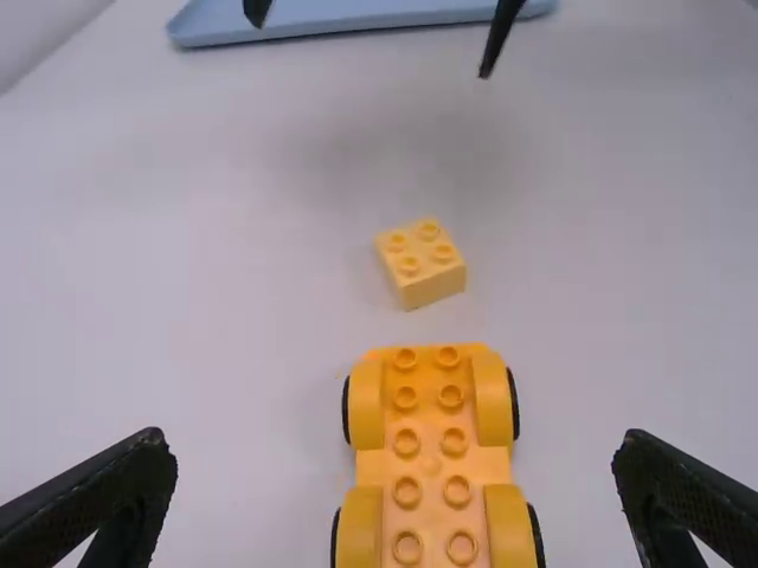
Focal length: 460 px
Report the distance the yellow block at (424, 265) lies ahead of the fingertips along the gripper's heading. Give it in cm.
12.2 cm.

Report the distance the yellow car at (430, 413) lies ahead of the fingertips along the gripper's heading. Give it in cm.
5.7 cm.

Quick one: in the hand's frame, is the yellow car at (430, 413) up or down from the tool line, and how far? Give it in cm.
3.9 cm down.

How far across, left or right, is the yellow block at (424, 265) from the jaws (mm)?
15 mm to the right.

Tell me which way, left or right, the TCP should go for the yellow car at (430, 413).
Right.

